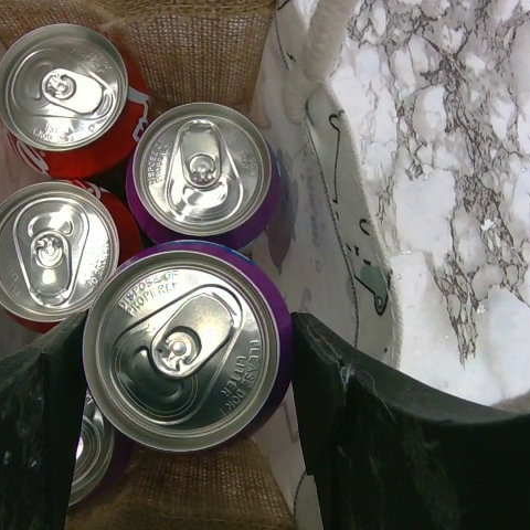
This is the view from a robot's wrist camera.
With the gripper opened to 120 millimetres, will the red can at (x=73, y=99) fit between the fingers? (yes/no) yes
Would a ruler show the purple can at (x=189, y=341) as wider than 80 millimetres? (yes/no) no
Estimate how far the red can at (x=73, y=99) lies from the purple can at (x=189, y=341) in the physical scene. That's roughly 113 millimetres.
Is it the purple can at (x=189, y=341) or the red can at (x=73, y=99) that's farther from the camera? Probably the red can.
